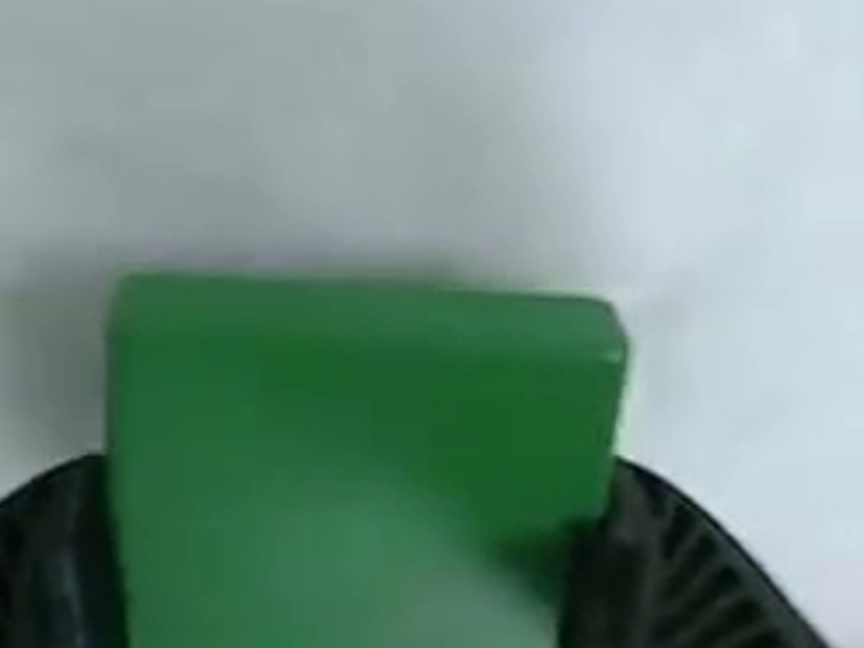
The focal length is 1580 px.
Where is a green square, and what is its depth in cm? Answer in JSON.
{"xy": [355, 516], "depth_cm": 11.8}
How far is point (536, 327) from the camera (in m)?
0.11
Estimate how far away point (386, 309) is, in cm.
11.5
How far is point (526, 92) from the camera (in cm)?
12.1
